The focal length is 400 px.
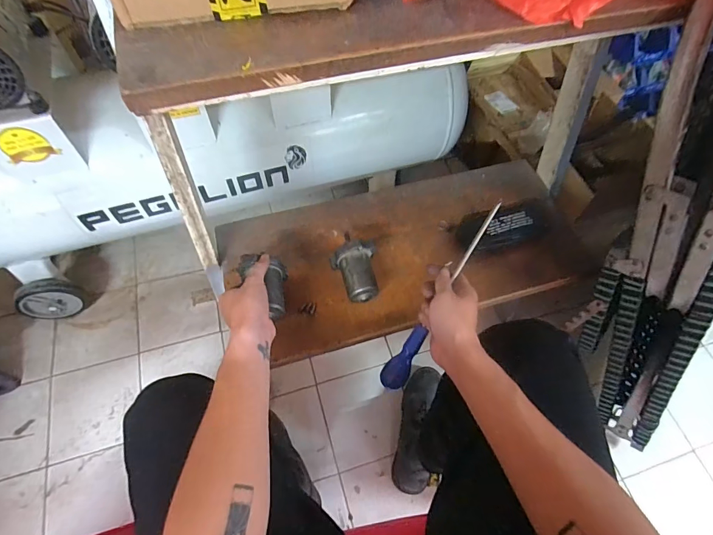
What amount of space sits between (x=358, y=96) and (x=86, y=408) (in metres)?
0.910

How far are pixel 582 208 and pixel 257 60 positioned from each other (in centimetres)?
77.6

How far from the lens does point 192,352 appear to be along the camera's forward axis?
0.985 m

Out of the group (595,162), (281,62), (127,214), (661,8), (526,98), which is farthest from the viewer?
(526,98)

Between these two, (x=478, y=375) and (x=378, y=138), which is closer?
(x=478, y=375)

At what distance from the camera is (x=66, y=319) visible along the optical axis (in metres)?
0.985

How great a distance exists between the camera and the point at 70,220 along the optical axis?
76.8cm

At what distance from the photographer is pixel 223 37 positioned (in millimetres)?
337

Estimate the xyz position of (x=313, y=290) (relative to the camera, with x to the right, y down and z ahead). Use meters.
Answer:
(-0.069, 0.037, 0.640)

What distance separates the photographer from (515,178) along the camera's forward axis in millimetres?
771

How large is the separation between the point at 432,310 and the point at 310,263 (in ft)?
0.838

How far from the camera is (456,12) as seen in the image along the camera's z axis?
0.368m

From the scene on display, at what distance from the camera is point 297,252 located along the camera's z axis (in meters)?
0.671

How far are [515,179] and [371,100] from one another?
331 mm

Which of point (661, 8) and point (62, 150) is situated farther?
point (62, 150)

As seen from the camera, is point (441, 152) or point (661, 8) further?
point (441, 152)

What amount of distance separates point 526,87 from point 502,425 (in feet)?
3.823

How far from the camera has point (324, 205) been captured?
72.2 centimetres

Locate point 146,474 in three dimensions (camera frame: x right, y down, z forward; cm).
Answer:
(-22.5, 22.2, 42.8)

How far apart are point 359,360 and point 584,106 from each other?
678 mm

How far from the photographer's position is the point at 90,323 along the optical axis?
3.243 ft

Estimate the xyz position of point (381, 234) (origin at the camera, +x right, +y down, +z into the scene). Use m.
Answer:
(0.044, -0.057, 0.695)

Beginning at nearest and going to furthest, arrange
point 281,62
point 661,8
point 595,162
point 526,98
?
point 281,62 < point 661,8 < point 595,162 < point 526,98
